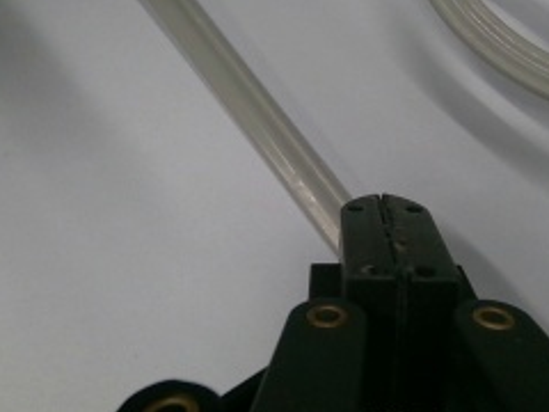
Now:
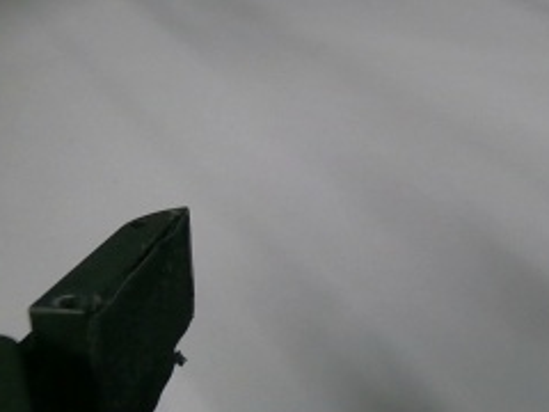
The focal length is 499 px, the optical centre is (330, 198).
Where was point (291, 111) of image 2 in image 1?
[270, 53]
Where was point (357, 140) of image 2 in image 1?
[365, 106]
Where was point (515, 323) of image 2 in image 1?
out of view
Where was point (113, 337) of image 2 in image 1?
on the gripper
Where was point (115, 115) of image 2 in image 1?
[21, 53]
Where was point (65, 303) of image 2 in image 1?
on the gripper
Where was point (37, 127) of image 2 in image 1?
out of view
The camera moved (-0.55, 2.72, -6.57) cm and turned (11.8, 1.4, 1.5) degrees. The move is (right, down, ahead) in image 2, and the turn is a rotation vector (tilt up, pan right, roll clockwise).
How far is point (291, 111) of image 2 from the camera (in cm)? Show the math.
In image 1: (270, 53)
Lens distortion: small
Without the rotation = (270, 53) rotated by (-11.8, -1.4, -1.5) degrees = (258, 161)
Disparity in y = 161 − 111 = 50 px
Pixels from centre = 161 − 198 = -37 px
Depth = (focal length × move down − pixels from centre × move ahead) ÷ disparity = (499 × 2.72 − (-37) × (-6.57)) ÷ 50 = (1357.28 − 243.09) ÷ 50 = 1114.19 ÷ 50 = 22.3 cm
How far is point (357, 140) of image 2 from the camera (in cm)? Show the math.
In image 1: (365, 106)
Lens distortion: small
Without the rotation = (365, 106) rotated by (-11.8, -1.4, -1.5) degrees = (351, 209)
Disparity in y = 209 − 140 = 69 px
Pixels from centre = 209 − 198 = 11 px
Depth = (focal length × move down − pixels from centre × move ahead) ÷ disparity = (499 × 2.72 − 11 × (-6.57)) ÷ 69 = (1357.28 − (-72.27)) ÷ 69 = 1429.55 ÷ 69 = 20.7 cm
